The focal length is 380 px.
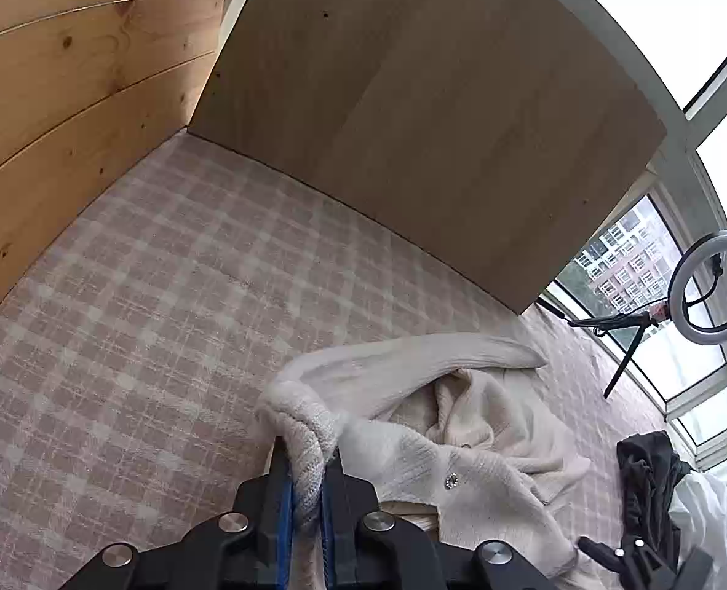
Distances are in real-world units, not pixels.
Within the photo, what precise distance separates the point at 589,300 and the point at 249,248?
73.3cm

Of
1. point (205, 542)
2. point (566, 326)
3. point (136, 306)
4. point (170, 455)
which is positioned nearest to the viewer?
point (205, 542)

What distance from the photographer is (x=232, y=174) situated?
414 mm

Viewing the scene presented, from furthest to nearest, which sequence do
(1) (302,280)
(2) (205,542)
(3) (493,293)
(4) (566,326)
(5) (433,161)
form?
(4) (566,326) > (3) (493,293) > (5) (433,161) > (1) (302,280) > (2) (205,542)

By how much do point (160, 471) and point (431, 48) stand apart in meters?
0.493

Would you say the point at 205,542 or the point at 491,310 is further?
the point at 491,310

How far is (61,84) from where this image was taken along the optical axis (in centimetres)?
16.4

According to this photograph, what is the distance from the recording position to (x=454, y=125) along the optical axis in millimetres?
431

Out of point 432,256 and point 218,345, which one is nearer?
point 218,345

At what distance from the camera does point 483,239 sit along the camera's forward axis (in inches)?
20.41

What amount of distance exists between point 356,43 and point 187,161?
242mm

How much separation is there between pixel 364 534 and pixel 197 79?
510mm

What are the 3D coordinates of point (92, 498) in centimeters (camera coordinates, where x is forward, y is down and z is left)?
(16.2, 12.1, 16.3)

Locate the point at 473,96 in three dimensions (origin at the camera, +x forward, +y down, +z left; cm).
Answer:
(40.7, -24.5, -14.1)

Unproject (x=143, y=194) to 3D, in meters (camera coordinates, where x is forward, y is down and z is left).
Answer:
(0.325, -0.108, 0.214)

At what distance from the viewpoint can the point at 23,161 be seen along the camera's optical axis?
162 mm

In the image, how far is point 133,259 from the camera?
0.279m

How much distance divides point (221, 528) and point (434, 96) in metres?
0.468

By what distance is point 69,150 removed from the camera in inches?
8.25

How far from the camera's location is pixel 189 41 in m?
0.330

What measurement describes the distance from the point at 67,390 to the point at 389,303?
1.060 feet

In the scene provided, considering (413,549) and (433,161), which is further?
(433,161)

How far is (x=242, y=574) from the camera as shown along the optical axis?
0.055m
